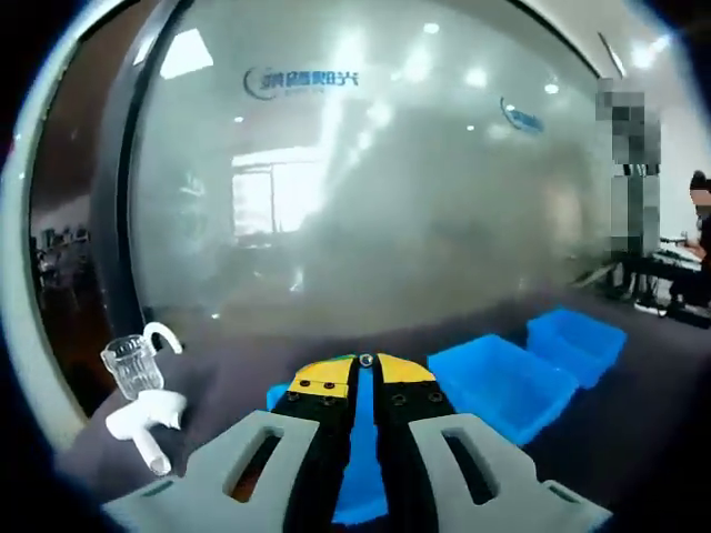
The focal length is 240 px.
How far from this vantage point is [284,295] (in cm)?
42.6

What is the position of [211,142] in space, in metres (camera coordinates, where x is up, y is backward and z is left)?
(0.225, -0.353, 0.295)

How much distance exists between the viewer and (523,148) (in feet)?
1.66

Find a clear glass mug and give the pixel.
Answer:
[136, 363]

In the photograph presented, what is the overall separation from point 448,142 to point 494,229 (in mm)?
233

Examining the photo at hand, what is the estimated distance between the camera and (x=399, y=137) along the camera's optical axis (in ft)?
1.41

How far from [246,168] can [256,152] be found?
35mm

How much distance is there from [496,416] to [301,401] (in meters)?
0.19

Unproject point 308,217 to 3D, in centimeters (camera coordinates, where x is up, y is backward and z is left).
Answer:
(7.3, -41.5, 9.7)

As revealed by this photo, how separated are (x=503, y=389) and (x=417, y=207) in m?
0.36

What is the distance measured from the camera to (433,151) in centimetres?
44.8

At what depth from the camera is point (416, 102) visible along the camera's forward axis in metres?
0.43

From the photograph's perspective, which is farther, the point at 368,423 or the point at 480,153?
the point at 480,153

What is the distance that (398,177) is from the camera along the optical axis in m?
0.44

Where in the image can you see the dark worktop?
(654,422)

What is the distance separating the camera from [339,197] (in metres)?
0.42

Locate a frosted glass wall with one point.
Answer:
(367, 178)

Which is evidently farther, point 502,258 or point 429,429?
point 502,258

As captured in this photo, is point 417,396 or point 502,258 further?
point 502,258

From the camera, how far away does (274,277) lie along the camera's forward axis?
0.42 m
